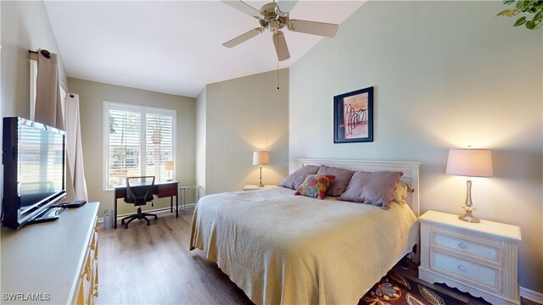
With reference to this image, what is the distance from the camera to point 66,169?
2049 mm

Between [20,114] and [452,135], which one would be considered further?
[452,135]

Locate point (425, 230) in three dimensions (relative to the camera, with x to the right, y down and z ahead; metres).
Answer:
(1.51, 0.77, 2.04)

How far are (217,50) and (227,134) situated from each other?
160 cm

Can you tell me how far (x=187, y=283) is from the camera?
6.63ft

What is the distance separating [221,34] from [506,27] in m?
3.01

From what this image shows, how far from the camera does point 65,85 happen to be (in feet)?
10.5

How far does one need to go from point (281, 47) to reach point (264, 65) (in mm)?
1739

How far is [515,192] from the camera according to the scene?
6.12 feet

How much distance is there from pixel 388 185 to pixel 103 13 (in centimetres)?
362

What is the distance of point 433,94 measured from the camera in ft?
7.62

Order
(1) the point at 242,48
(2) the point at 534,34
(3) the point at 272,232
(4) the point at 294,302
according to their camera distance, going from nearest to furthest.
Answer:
(4) the point at 294,302
(3) the point at 272,232
(2) the point at 534,34
(1) the point at 242,48

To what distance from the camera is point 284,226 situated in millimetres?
1524

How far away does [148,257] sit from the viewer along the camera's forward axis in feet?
8.26

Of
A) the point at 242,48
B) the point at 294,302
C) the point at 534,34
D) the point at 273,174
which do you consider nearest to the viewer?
the point at 294,302

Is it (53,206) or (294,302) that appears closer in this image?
(294,302)

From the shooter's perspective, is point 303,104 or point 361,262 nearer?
point 361,262

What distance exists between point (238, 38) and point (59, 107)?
1786 mm

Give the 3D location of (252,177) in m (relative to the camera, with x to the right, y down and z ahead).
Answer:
(-0.38, 0.50, 4.15)

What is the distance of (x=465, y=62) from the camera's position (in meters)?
2.11

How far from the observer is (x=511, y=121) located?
73.9 inches

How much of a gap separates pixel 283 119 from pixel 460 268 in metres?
3.14

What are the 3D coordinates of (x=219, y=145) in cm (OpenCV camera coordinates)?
(-108, -15, 429)
